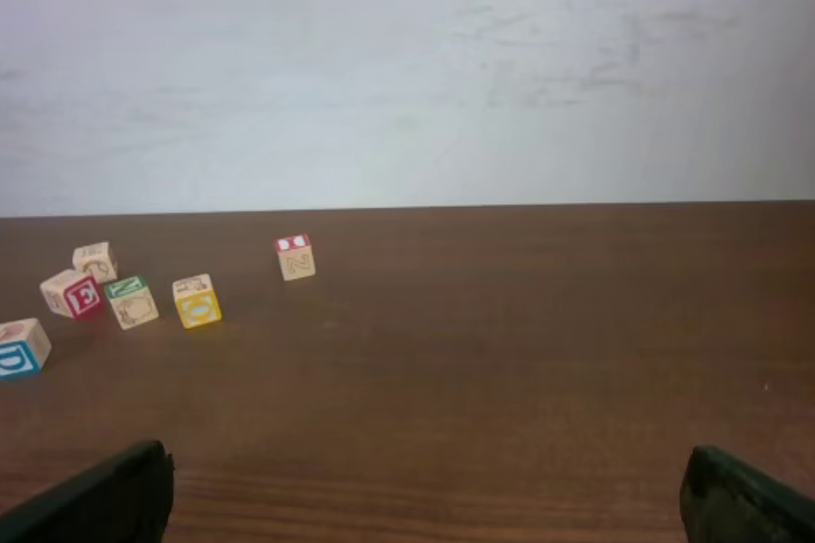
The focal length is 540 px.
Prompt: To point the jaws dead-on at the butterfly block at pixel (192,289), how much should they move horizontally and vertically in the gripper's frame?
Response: left 19.1 centimetres, down 12.1 centimetres

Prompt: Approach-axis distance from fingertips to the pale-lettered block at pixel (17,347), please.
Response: 25.8 centimetres

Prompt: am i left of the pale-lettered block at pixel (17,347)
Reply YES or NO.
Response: NO

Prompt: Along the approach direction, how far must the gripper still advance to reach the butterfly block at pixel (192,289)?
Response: 31.7 centimetres

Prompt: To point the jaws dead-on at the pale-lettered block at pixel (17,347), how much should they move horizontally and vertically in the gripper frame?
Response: left 30.1 centimetres, down 14.0 centimetres

